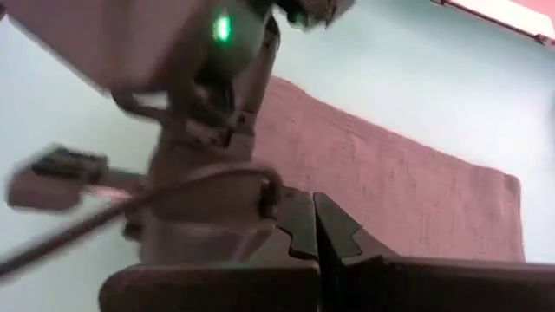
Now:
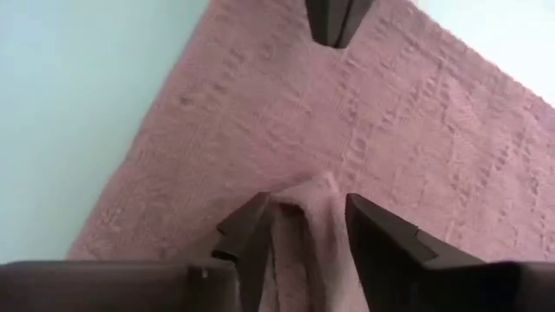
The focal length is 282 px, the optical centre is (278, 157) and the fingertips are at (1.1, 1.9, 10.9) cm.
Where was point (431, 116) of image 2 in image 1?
[345, 158]
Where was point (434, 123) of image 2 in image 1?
[348, 161]
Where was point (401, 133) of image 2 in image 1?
[329, 169]
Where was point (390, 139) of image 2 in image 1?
[323, 173]
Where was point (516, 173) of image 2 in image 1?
[401, 182]
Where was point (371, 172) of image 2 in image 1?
[314, 189]
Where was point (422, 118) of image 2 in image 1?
[340, 160]
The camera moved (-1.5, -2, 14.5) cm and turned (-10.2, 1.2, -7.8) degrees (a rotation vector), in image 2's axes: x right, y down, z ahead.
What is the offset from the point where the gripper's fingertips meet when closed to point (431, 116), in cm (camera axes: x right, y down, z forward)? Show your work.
In image 1: (345, 158)
Lens distortion: small
With the camera's turn undone = (345, 158) rotated by (10.2, -1.2, 7.8) degrees = (342, 116)
Disparity in x = 342 - 431 = -89 px
Pixels from centre = 342 - 278 = 64 px
Depth = (focal length * move right - pixels from centre * move ahead) / disparity = (282 * (-1.5) - 64 * 14.5) / (-89) = (-423 - 928) / (-89) = -1351 / (-89) = 15.2 cm
Right of the camera = (x - centre x) * depth / focal length = (431 - 278) * 15.2 / 282 = 8.2 cm
Down from the camera = (y - centre y) * depth / focal length = (116 - 157) * 15.2 / 282 = -2.2 cm
From the fingertips = (right, down, depth) - fingertips = (8.2, -2.2, 15.2) - (1.1, 1.9, 10.9) = (7.1, -4.1, 4.3) cm
Between the fingers? no
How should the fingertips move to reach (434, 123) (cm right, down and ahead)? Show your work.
In image 1: (348, 161)
Lens distortion: small
With the camera's turn undone = (348, 161) rotated by (10.2, -1.2, 7.8) degrees = (345, 120)
Disparity in x = 345 - 434 = -89 px
Pixels from centre = 345 - 278 = 67 px
Depth = (focal length * move right - pixels from centre * move ahead) / disparity = (282 * (-1.5) - 67 * 14.5) / (-89) = (-423 - 971.5) / (-89) = -1394.5 / (-89) = 15.7 cm
Right of the camera = (x - centre x) * depth / focal length = (434 - 278) * 15.7 / 282 = 8.7 cm
Down from the camera = (y - centre y) * depth / focal length = (123 - 157) * 15.7 / 282 = -1.9 cm
From the fingertips = (right, down, depth) - fingertips = (8.7, -1.9, 15.7) - (1.1, 1.9, 10.9) = (7.6, -3.8, 4.8) cm
Between the fingers? no
